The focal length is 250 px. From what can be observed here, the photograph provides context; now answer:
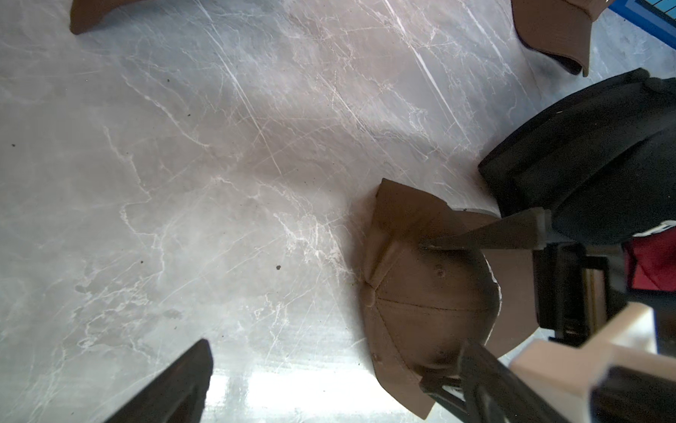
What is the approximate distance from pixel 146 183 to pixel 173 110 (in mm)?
63

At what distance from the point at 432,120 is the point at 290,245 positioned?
0.708ft

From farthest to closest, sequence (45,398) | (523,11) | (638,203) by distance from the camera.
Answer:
1. (523,11)
2. (638,203)
3. (45,398)

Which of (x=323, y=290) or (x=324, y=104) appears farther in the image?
(x=324, y=104)

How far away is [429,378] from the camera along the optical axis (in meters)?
0.193

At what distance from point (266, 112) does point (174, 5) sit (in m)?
0.118

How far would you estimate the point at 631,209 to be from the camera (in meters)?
0.248

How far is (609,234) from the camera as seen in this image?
26.6 centimetres

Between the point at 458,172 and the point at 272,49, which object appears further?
the point at 458,172

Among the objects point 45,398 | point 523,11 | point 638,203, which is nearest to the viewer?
point 45,398

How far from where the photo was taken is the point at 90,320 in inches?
7.34

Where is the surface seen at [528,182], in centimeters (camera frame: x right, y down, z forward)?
(20.6, -3.0, 27.3)

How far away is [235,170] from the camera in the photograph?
22.9cm

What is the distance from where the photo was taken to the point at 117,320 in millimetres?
191

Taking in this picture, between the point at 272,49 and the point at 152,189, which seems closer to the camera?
the point at 152,189

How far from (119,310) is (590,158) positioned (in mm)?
426

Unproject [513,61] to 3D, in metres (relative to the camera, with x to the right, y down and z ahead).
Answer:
(0.250, -0.200, 0.359)

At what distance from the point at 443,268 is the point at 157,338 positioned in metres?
0.229

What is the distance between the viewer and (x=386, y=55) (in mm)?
294

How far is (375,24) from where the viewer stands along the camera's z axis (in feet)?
0.967

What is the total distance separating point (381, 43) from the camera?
0.964 feet

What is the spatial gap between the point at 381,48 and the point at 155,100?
0.237 meters

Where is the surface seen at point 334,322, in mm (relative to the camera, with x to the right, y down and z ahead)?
(-4, 98, 240)
